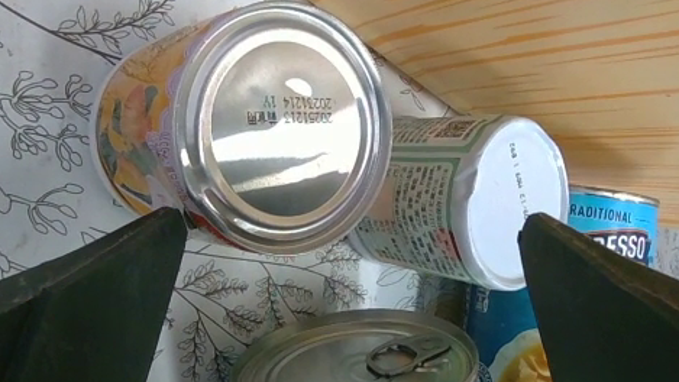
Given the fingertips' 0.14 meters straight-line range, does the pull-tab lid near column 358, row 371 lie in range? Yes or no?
Yes
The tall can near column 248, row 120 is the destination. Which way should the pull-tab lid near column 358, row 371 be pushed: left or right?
Left
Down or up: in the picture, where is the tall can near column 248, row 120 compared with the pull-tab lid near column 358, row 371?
Up
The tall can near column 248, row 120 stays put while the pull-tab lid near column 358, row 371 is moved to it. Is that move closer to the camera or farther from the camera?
Closer
